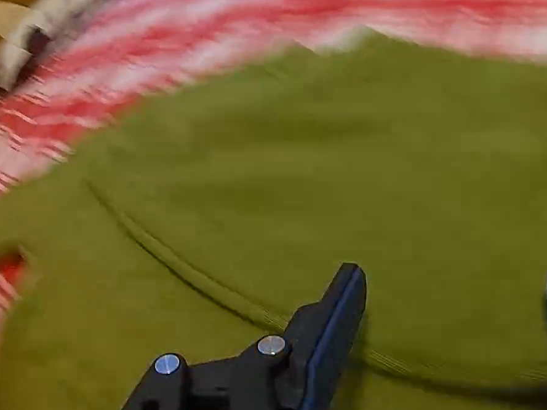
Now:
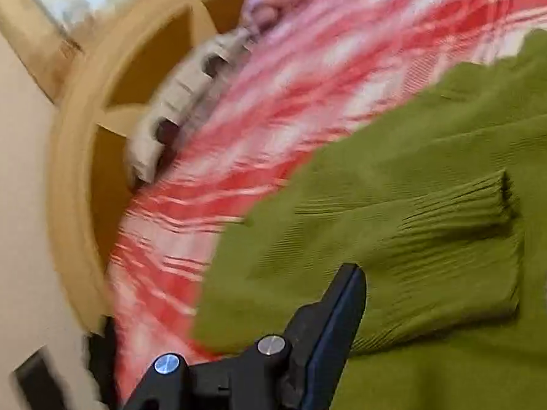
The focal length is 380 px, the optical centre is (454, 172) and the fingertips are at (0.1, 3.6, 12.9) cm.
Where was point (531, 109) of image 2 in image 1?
[338, 102]
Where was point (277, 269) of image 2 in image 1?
[77, 205]
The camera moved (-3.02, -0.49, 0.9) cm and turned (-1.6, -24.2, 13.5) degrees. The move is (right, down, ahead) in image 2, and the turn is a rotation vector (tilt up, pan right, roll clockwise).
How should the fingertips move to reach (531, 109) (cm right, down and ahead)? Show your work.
Match in image 1: (338, 102)
Lens distortion: too large to triangulate
Depth by eye ≈ 22.3 cm
Right of the camera ≈ 4.7 cm
Down from the camera ≈ -3.8 cm
Offset = (right, down, depth) - fingertips = (4.7, -3.8, 22.3) - (0.1, 3.6, 12.9) = (4.6, -7.4, 9.4) cm
Would closing now pinch that exact spot? no
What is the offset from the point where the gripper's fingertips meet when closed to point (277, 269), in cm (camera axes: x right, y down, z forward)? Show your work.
Match in image 1: (77, 205)
Lens distortion: too large to triangulate
Depth by eye ≈ 25.6 cm
Right of the camera ≈ -13.3 cm
Down from the camera ≈ 7.3 cm
Offset = (right, down, depth) - fingertips = (-13.3, 7.3, 25.6) - (0.1, 3.6, 12.9) = (-13.4, 3.7, 12.7) cm
Would closing now pinch that exact spot? no
